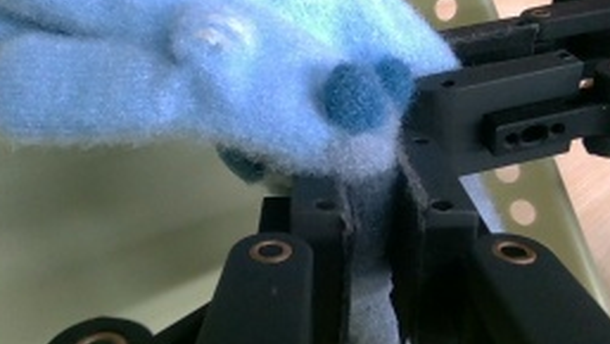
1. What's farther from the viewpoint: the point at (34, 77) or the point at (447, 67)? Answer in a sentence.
The point at (447, 67), it's more distant.
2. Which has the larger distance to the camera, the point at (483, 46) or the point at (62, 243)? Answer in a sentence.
The point at (62, 243) is the more distant one.
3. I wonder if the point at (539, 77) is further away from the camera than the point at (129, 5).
yes
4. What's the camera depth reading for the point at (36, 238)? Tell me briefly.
Close to 15.4 centimeters.
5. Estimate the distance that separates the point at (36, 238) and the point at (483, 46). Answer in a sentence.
That's roughly 13.6 centimeters.
